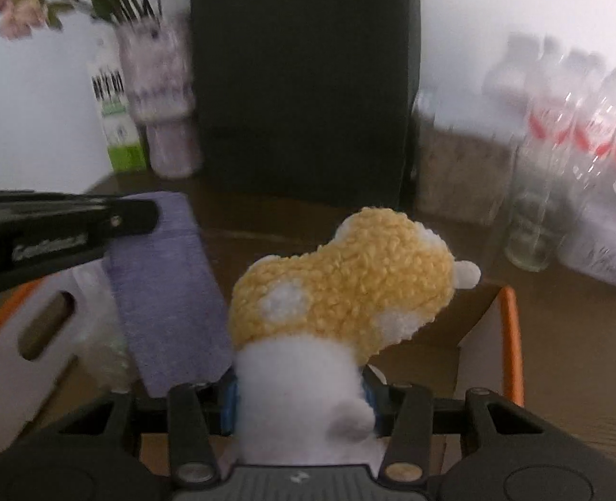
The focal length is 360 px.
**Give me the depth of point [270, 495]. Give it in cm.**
approx. 4.7 centimetres

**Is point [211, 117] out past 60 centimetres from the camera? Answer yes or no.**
no

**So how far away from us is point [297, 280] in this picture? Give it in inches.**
approx. 4.9 inches

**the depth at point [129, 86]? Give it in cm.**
approx. 41.1 centimetres

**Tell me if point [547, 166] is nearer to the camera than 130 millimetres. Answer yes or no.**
no

